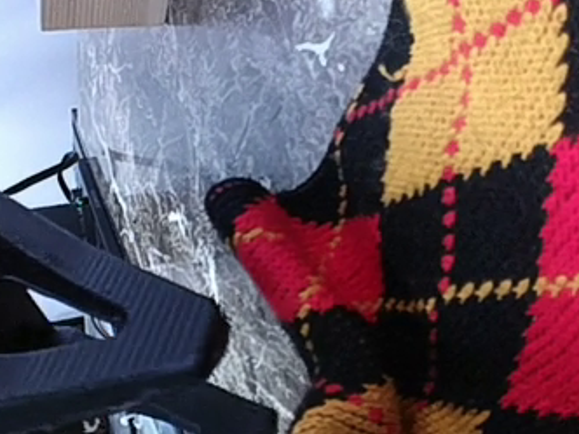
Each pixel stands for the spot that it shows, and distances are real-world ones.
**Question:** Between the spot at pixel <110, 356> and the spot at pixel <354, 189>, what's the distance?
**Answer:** 5 cm

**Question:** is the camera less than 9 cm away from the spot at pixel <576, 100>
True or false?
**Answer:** true

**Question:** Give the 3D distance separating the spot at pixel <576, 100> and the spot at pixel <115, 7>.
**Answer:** 21 cm

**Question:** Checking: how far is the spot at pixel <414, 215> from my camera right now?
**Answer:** 9 cm

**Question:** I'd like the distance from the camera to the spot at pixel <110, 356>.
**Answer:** 9 cm

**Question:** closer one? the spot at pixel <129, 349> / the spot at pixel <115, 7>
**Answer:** the spot at pixel <129, 349>

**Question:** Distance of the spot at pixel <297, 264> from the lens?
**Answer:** 10 cm

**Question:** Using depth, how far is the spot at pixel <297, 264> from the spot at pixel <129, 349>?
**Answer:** 3 cm

